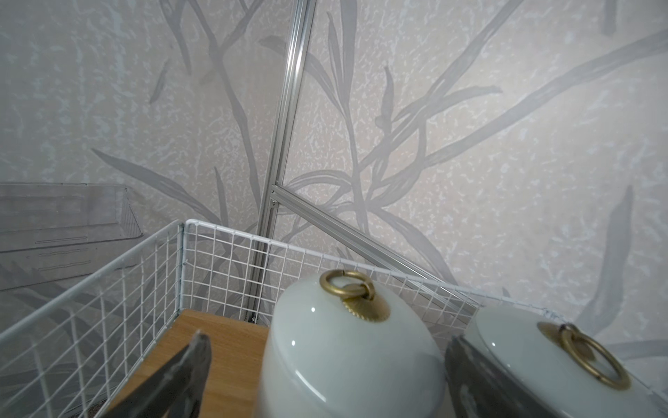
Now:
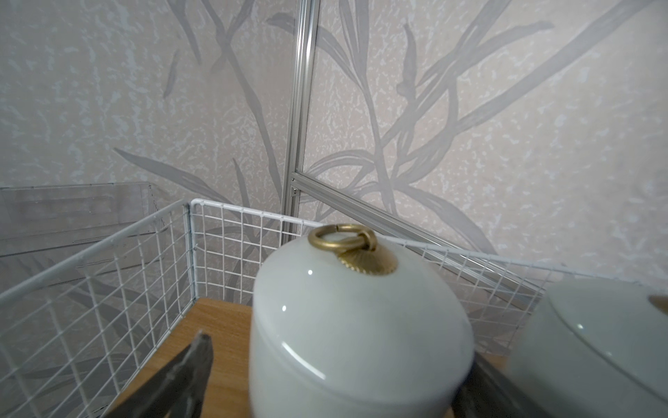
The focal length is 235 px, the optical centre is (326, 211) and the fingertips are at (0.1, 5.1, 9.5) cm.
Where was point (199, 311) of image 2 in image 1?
[184, 323]
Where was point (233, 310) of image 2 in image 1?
[216, 322]
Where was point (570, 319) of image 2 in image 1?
[487, 339]
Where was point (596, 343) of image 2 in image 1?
[501, 357]
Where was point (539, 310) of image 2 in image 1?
[469, 329]
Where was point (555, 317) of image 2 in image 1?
[478, 337]
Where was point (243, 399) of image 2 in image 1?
[228, 404]
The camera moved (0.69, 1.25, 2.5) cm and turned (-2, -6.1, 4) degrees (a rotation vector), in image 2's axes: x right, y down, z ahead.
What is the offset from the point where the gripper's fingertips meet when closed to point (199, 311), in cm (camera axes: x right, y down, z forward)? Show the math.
In image 1: (184, 323)
Lens distortion: small
With the camera's turn undone = (184, 323) rotated by (2, 6.1, -4) degrees = (225, 316)
Disparity in x = 225 - 199 = 26 px
Pixels from centre = 225 - 326 = -101 px
Depth = (focal length * move right - pixels from centre * move ahead) / disparity = (235 * 0.69 - (-101) * 2.5) / 26 = (162.15 - (-252.5)) / 26 = 414.65 / 26 = 15.9 cm
Right of the camera: about -8.6 cm
Down from the camera: about 6.4 cm
Offset = (right, down, depth) - fingertips = (-8.6, 6.4, 15.9) - (0.1, 5.1, 9.5) = (-8.7, 1.3, 6.4) cm
Would the fingertips close on that exact spot? no
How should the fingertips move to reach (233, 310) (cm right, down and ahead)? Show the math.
In image 1: (216, 322)
Lens distortion: small
With the camera's turn undone = (216, 322) rotated by (2, 6.1, -4) degrees = (254, 314)
Disparity in x = 254 - 233 = 21 px
Pixels from centre = 254 - 326 = -72 px
Depth = (focal length * move right - pixels from centre * move ahead) / disparity = (235 * 0.69 - (-72) * 2.5) / 21 = (162.15 - (-180)) / 21 = 342.15 / 21 = 16.3 cm
Right of the camera: about -6.4 cm
Down from the camera: about 6.4 cm
Offset = (right, down, depth) - fingertips = (-6.4, 6.4, 16.3) - (0.1, 5.1, 9.5) = (-6.5, 1.3, 6.8) cm
Would the fingertips close on that exact spot? no
